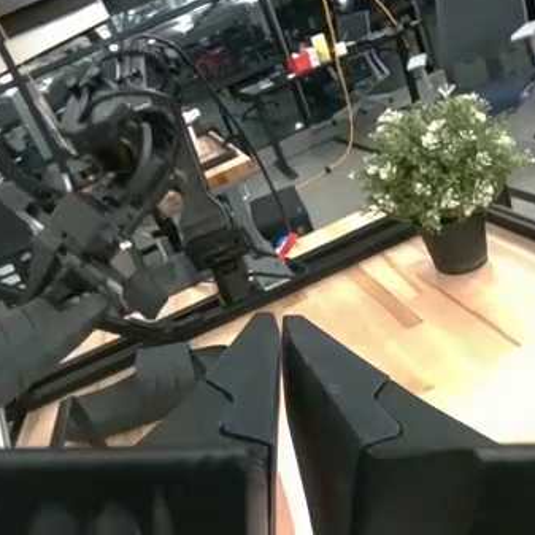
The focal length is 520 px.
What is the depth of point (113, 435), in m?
0.627
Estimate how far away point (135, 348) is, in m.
0.791
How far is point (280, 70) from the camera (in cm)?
458.4
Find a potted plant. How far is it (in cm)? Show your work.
Position in the image: (446, 159)
Opposite edges: (416, 225), (475, 95)
Apparent span = √((475 − 416)² + (225 − 95)²) = 143 px
True span ≈ 15.8 cm
Distance = focal length × true span / apparent span = 520 × 15.8 / 143 = 57.5 cm
